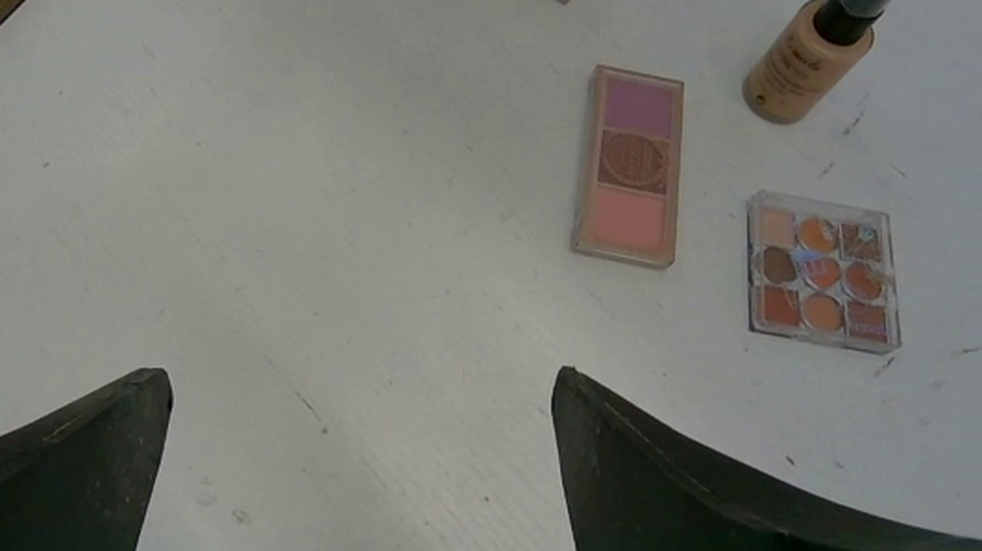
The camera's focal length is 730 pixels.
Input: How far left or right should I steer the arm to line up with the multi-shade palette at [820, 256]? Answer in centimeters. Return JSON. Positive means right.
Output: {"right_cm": 21.1}
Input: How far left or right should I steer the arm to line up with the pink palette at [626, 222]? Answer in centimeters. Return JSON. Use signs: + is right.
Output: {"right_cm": 11.6}
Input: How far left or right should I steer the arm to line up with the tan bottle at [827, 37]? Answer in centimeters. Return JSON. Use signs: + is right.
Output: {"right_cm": 20.5}
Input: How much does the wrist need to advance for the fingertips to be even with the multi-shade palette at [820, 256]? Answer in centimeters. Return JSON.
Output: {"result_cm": 15.6}
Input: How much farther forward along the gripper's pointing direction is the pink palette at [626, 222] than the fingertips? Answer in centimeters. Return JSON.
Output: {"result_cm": 16.6}
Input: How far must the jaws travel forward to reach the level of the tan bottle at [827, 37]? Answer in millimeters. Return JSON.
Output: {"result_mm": 223}
